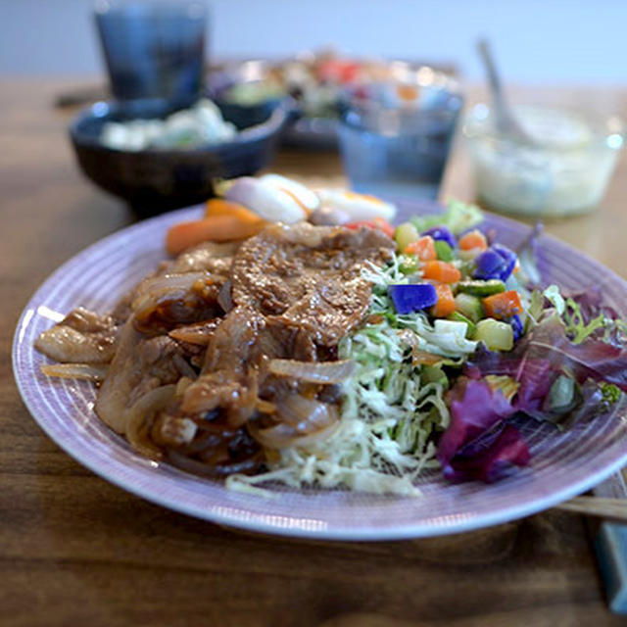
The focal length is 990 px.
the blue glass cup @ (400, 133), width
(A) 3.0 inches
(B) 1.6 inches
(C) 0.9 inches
A
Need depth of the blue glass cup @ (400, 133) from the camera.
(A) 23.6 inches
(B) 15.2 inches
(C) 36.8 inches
A
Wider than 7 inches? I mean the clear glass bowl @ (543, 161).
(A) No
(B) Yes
A
